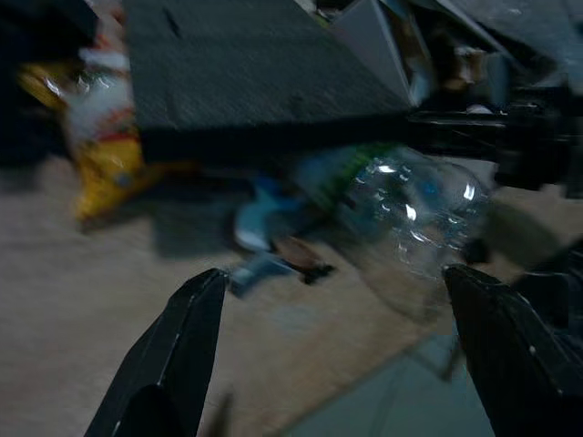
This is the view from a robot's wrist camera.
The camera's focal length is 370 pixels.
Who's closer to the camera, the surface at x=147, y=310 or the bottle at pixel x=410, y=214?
The surface at x=147, y=310.
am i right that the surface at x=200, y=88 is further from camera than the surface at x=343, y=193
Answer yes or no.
No.
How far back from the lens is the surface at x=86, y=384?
5.5 inches.
